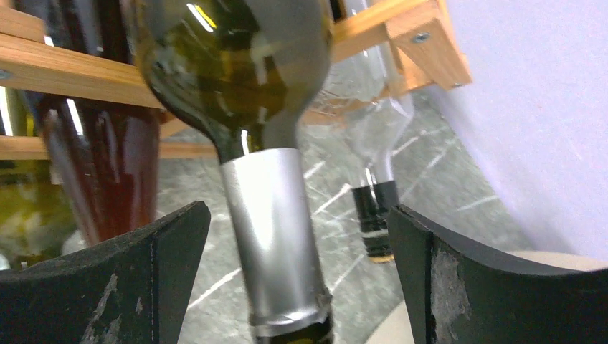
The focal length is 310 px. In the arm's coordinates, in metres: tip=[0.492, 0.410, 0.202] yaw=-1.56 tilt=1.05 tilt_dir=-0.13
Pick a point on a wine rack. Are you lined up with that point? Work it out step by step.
Wine rack: pixel (43, 68)
Going straight down, the gripper lands at: (297, 209)
Gap right in the image ≈ -0.091 m
Gap up in the image ≈ 0.043 m
Image right, in the arm's axes = (cos(yaw), sin(yaw)) = (cos(-1.56), sin(-1.56)) = (0.011, -1.000)
Image up, in the arm's axes = (-sin(yaw), cos(yaw)) = (1.000, 0.011)
Move = gap right · image right + gap up · image up = -0.091 · (0.011, -1.000) + 0.043 · (1.000, 0.011) = (0.042, 0.091) m
Goal = tip + move = (0.492, 0.410) + (0.042, 0.091) = (0.534, 0.501) m
Length of the move = √(0.042² + 0.091²) = 0.100 m
Lined up (within 0.02 m)? 0.100 ≥ 0.02, so no
